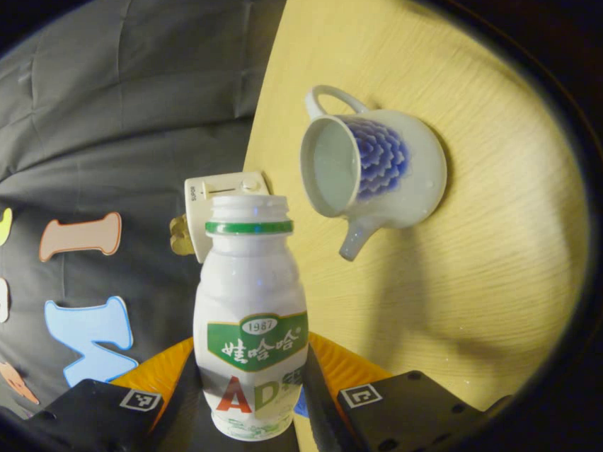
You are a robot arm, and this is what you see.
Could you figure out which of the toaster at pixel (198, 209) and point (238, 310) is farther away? toaster at pixel (198, 209)
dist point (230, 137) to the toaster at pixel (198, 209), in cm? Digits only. 51.1
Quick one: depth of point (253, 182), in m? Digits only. 0.468
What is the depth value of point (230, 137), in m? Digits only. 0.771
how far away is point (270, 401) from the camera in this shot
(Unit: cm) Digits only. 8.6
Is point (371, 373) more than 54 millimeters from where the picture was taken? Yep.
